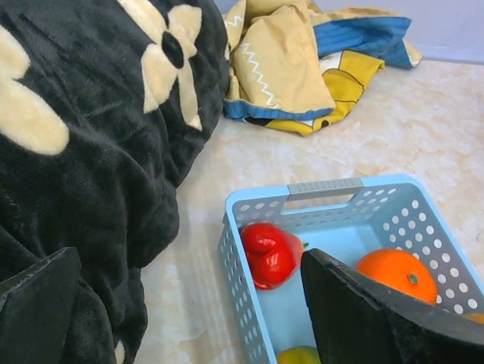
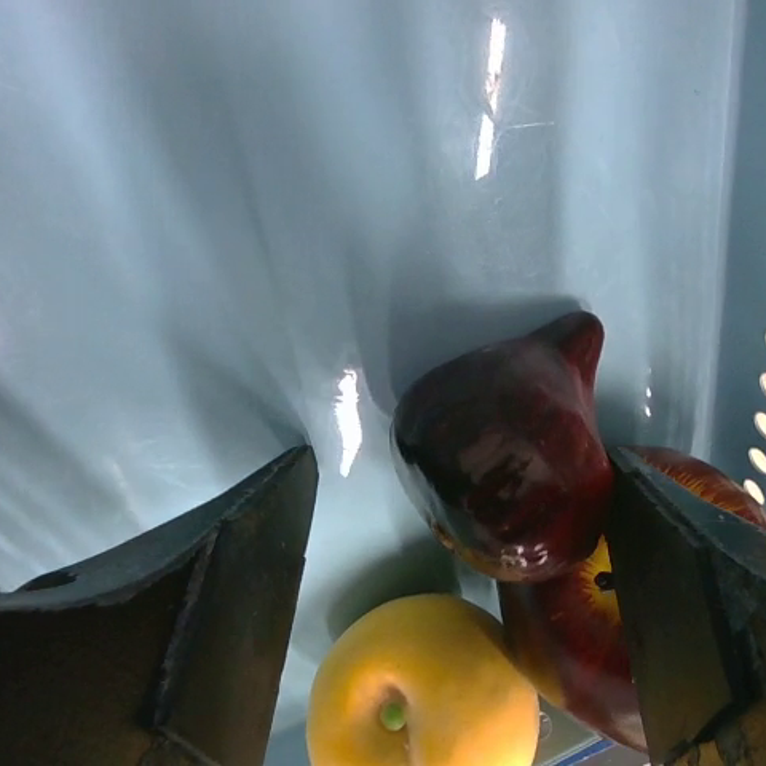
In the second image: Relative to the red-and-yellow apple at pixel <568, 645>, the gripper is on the left.
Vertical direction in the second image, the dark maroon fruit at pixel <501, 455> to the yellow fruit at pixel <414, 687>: down.
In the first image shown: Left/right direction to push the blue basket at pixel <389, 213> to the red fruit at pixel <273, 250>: left.
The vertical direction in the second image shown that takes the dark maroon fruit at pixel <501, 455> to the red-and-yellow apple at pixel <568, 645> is down.
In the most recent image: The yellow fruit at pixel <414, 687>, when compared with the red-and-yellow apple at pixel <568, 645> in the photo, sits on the left.
